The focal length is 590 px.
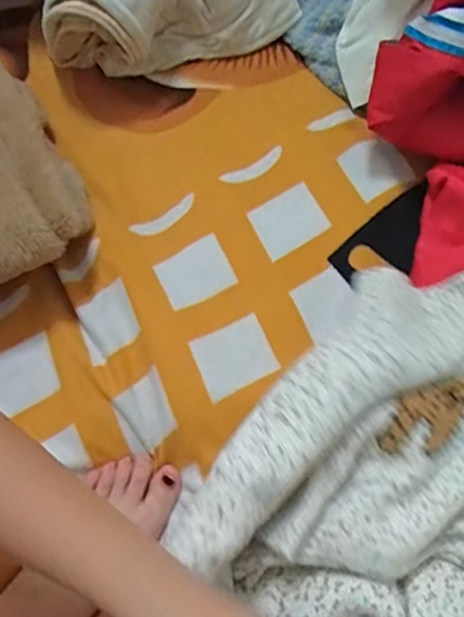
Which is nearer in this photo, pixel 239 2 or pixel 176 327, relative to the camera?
pixel 176 327

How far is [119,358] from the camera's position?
0.527m

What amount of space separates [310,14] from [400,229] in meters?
0.263

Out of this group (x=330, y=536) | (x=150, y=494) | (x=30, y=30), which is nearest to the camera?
(x=330, y=536)

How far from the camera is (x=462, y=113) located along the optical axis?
515 mm

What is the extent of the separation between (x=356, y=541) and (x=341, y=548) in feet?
0.035

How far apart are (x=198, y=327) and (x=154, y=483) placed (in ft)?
0.449

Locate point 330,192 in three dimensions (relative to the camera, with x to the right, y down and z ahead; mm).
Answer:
(97, -114, 574)

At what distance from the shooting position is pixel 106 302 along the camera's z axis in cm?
54.5

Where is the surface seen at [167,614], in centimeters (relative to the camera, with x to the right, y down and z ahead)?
(-3.2, 15.2, 30.8)

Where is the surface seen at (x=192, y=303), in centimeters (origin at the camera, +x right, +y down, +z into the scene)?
(-3.6, -0.5, 54.6)

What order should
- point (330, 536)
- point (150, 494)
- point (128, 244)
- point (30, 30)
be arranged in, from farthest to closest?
point (30, 30), point (128, 244), point (150, 494), point (330, 536)

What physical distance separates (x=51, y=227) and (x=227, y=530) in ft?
0.911

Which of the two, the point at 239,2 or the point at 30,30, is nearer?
the point at 239,2

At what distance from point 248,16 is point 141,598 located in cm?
56.4

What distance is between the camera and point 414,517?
408 mm

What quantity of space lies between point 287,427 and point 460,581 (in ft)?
0.563

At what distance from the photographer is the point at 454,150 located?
53.4cm

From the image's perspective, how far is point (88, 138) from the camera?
59.9cm

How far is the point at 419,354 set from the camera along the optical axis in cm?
41.5

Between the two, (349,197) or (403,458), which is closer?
(403,458)

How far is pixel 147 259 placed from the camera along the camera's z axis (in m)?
0.557

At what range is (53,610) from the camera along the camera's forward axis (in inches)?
17.90
